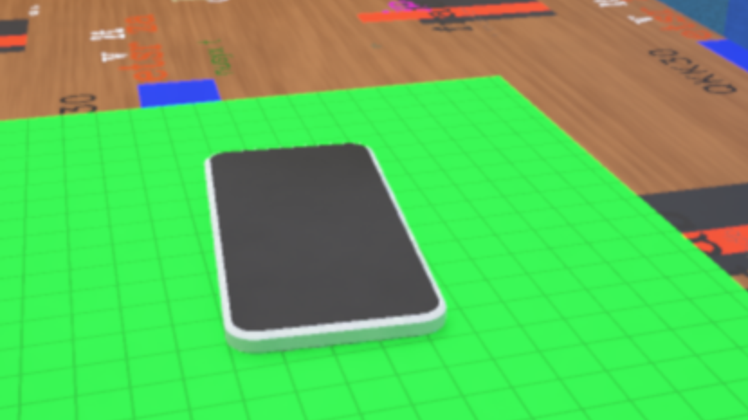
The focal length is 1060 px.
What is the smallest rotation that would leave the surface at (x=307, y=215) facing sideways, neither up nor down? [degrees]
90 degrees
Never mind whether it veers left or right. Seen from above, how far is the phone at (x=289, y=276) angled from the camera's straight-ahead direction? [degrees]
11 degrees
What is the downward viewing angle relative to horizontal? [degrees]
26 degrees
